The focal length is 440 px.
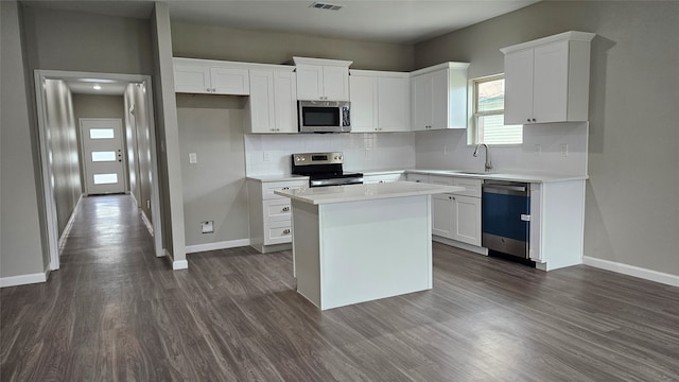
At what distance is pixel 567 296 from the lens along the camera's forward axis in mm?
3512

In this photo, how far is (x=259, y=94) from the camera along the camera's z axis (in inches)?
206

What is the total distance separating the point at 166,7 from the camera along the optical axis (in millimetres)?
4367

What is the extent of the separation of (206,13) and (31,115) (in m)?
2.00

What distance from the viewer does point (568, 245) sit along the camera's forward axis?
4.31 m

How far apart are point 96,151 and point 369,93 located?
29.8 feet

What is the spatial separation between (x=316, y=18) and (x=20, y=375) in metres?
4.24

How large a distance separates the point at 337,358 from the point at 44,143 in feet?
12.7

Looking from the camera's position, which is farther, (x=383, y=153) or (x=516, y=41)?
(x=383, y=153)

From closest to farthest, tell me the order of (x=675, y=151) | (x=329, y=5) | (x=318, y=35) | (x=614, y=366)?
(x=614, y=366) < (x=675, y=151) < (x=329, y=5) < (x=318, y=35)

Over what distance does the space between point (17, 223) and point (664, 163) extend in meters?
5.78

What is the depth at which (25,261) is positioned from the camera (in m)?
4.22

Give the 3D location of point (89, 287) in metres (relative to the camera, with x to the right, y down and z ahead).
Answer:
(-2.30, 0.88, 4.08)

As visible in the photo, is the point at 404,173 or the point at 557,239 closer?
the point at 557,239

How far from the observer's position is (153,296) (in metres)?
3.78

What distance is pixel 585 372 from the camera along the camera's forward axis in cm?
235

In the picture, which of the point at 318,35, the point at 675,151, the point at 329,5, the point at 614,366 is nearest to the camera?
the point at 614,366

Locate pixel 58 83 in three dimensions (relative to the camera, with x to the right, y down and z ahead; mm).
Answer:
(-4843, -1858, 7668)

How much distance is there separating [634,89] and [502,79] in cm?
158

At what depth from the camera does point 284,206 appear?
5.18 meters

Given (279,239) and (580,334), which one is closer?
(580,334)

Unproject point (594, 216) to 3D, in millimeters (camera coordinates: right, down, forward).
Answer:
(2449, 250, 4266)

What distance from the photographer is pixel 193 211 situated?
533 cm
